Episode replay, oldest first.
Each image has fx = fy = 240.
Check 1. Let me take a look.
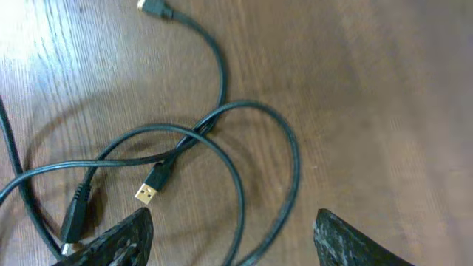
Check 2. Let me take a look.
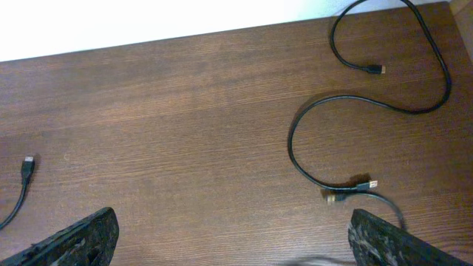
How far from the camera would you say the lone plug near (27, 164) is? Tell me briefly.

39.7 centimetres or so.

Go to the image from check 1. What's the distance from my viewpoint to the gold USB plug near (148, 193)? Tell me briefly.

I'd say 18.7 centimetres.

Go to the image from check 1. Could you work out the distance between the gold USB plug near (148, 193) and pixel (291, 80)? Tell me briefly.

They're about 15.1 centimetres apart.

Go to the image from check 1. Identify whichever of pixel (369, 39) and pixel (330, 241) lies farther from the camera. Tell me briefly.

Pixel (369, 39) is further.

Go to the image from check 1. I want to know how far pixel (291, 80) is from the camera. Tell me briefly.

Approximately 21.1 centimetres.

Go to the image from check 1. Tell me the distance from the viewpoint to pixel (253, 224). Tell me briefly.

19.4 centimetres.

